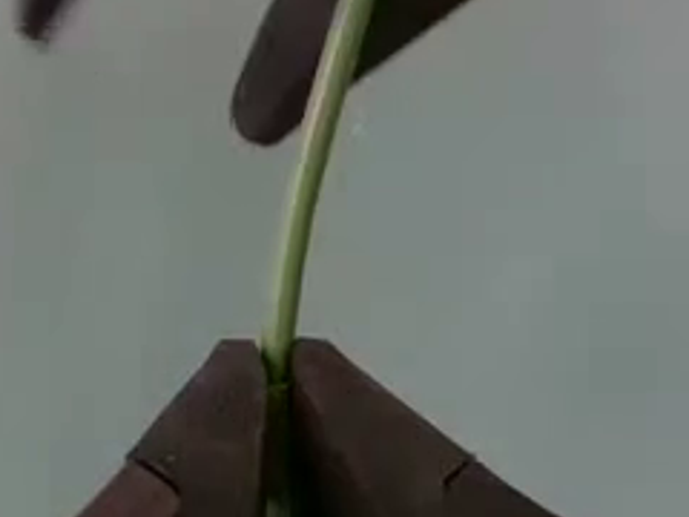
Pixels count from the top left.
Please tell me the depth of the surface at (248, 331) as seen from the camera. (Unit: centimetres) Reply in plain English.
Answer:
Relative to the camera, the surface at (248, 331) sits at a depth of 18.0 cm.
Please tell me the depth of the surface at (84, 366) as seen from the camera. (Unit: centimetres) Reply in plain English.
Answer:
Relative to the camera, the surface at (84, 366) sits at a depth of 16.9 cm.
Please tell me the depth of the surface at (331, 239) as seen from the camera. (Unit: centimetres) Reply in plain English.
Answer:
Relative to the camera, the surface at (331, 239) sits at a depth of 18.9 cm.
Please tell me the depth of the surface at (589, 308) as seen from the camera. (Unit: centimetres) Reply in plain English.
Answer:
Relative to the camera, the surface at (589, 308) sits at a depth of 20.3 cm.
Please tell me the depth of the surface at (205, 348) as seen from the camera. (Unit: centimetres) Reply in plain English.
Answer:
Relative to the camera, the surface at (205, 348) sits at a depth of 17.7 cm.
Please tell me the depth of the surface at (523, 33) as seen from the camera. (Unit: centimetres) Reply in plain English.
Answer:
Relative to the camera, the surface at (523, 33) sits at a depth of 21.2 cm.
